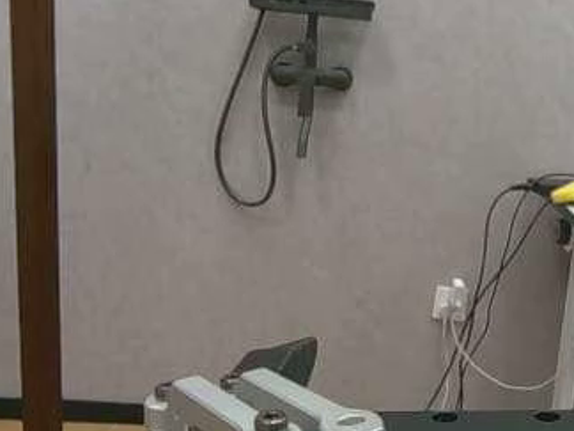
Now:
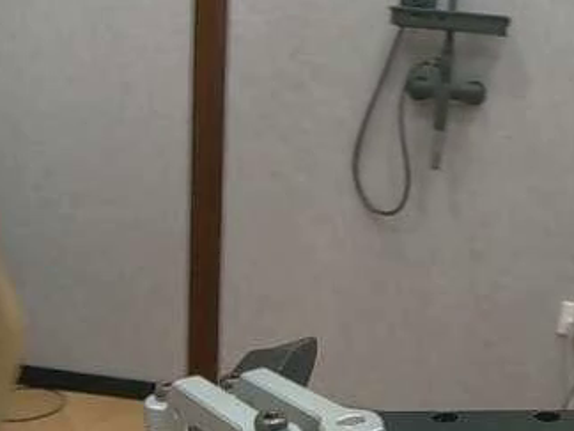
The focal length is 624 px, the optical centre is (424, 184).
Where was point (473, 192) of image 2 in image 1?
[343, 180]
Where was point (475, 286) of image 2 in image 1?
[348, 276]
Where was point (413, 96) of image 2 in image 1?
[276, 82]
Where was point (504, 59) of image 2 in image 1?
[369, 44]
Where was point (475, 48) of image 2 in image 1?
[340, 33]
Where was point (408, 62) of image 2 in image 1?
[270, 47]
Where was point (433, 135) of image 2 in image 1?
[298, 122]
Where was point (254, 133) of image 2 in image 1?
[104, 124]
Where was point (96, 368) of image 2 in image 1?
out of view
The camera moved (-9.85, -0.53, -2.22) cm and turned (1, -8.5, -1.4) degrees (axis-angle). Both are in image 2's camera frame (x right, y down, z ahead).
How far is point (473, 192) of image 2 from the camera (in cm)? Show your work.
Same point in image 1: (343, 180)
Lens distortion: small
Corrected for the turn = (343, 180) rotated by (-1, 8.5, 1.4) degrees = (436, 190)
Disparity in x = 436 − 473 = -37 px
Pixels from centre = 436 − 424 = 12 px
Depth = (focal length × move right − pixels from centre × move ahead) / disparity = (624 × (-9.85) − 12 × (-2.22)) / (-37) = (-6146.4 − (-26.64)) / (-37) = -6119.76 / (-37) = 165.4 cm
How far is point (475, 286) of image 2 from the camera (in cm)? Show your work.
Same point in image 1: (348, 276)
Lens distortion: small
Corrected for the turn = (348, 276) rotated by (-1, 8.5, 1.4) degrees = (439, 286)
Disparity in x = 439 − 475 = -36 px
Pixels from centre = 439 − 424 = 15 px
Depth = (focal length × move right − pixels from centre × move ahead) / disparity = (624 × (-9.85) − 15 × (-2.22)) / (-36) = (-6146.4 − (-33.3)) / (-36) = -6113.1 / (-36) = 169.8 cm
